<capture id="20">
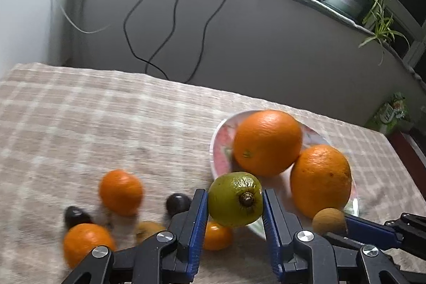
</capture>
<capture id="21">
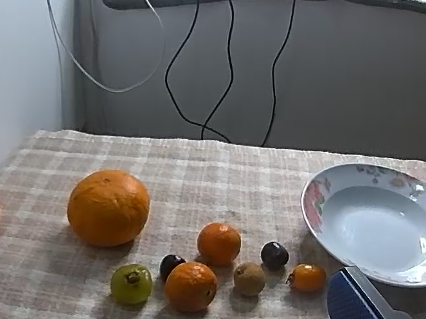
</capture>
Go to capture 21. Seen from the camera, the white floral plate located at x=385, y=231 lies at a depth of 34.7 cm.
